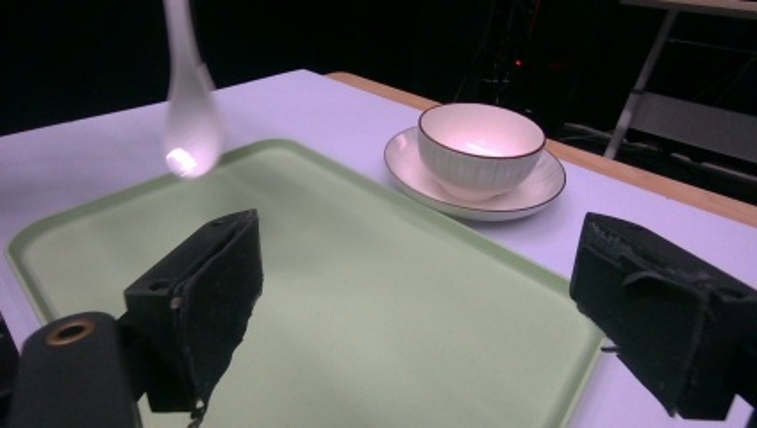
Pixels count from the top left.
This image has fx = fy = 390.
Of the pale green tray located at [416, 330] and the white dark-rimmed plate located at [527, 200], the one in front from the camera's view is the pale green tray.
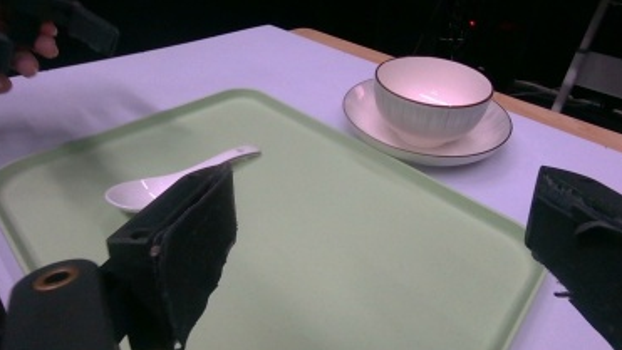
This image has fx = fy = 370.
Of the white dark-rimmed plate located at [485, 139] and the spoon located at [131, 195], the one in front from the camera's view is the spoon.
